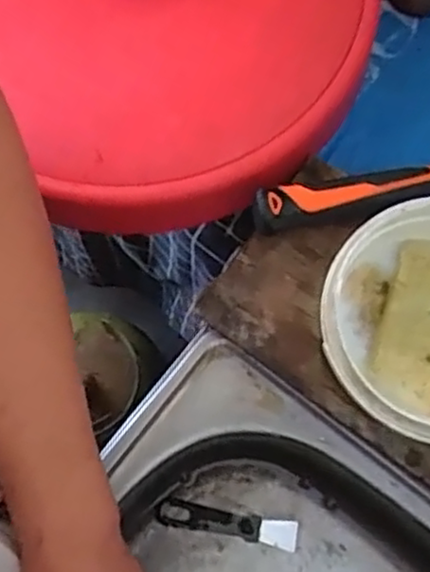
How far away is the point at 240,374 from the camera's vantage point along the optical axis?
1.760 ft

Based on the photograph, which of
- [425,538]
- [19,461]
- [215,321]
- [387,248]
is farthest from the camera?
[425,538]

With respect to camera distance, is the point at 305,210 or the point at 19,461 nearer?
the point at 19,461

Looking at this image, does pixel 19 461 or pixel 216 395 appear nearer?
pixel 19 461

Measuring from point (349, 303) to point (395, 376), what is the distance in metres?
0.052

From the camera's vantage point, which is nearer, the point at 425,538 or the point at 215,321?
the point at 215,321

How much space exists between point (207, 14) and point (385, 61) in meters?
0.153

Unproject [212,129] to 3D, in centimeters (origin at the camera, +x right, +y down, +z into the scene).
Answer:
(-0.2, -11.8, 53.7)

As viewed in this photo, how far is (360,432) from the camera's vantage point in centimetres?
50.1

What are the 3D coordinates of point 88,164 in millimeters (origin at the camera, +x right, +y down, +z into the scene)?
(-92, -89, 516)

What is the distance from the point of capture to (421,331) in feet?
1.434

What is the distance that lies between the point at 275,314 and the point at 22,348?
0.727ft

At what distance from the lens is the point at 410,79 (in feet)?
1.959

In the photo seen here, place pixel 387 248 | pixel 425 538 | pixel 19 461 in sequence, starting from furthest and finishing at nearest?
pixel 425 538
pixel 387 248
pixel 19 461

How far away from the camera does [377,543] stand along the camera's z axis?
630 mm

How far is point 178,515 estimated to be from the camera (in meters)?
0.636

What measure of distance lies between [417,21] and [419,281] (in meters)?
0.271

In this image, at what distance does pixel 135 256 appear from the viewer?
0.905m

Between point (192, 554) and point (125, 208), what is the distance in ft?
1.056

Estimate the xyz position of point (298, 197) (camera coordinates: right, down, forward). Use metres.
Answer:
(0.059, -0.063, 0.507)

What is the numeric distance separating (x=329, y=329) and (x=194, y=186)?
0.158 m

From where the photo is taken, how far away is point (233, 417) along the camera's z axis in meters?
0.532

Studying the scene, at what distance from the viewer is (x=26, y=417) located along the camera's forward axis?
0.359 m
